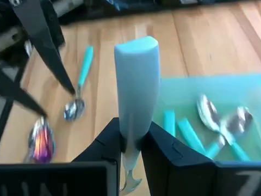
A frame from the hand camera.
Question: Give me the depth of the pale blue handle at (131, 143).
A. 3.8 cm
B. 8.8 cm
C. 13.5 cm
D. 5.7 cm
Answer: B.

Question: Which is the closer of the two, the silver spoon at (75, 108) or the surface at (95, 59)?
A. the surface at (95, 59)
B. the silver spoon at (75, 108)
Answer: B.

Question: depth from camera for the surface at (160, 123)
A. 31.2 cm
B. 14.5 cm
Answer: A.

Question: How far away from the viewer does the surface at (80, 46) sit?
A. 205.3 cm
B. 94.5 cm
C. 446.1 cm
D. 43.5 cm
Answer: D.

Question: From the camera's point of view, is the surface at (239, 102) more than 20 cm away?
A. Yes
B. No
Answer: A.

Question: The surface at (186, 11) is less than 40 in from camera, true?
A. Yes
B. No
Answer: A.

